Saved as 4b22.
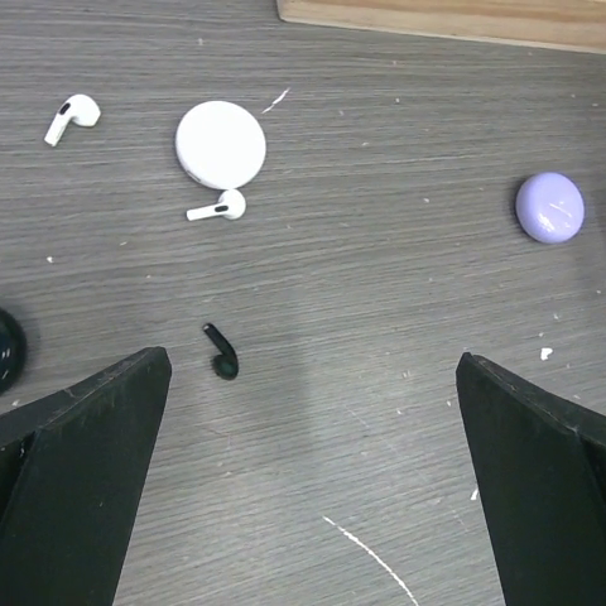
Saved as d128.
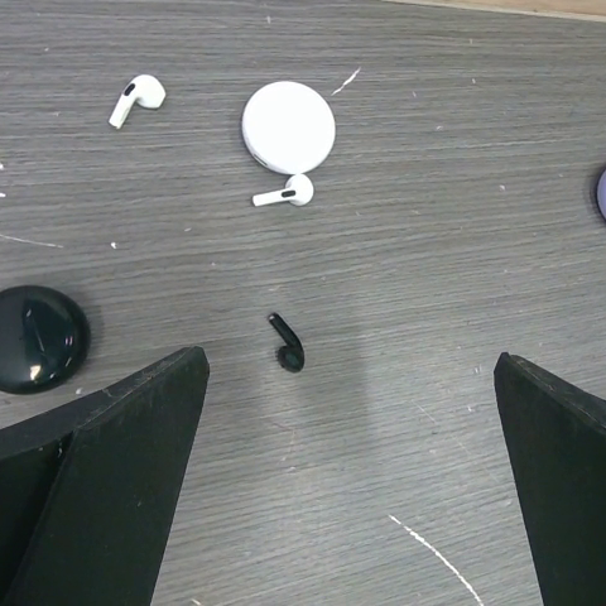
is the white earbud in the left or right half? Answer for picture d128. left
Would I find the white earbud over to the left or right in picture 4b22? left
